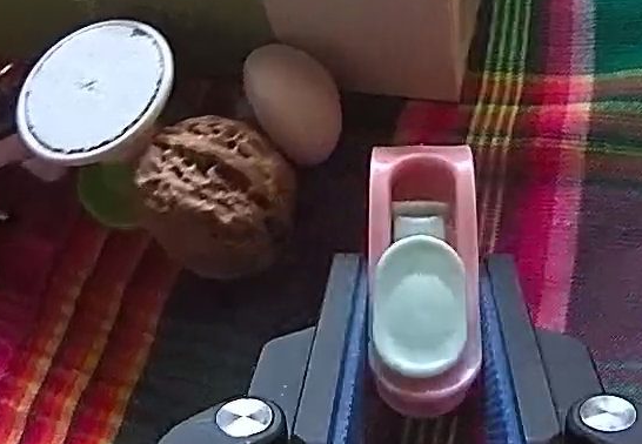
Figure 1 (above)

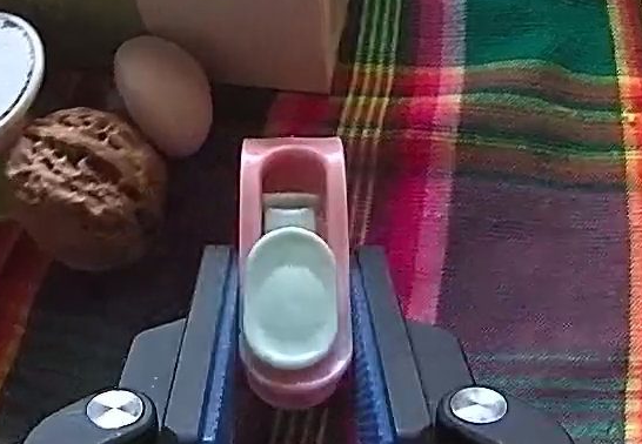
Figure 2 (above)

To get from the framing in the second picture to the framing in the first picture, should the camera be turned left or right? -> left
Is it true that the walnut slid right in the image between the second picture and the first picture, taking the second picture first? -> yes
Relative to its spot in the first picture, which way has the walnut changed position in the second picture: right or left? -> left
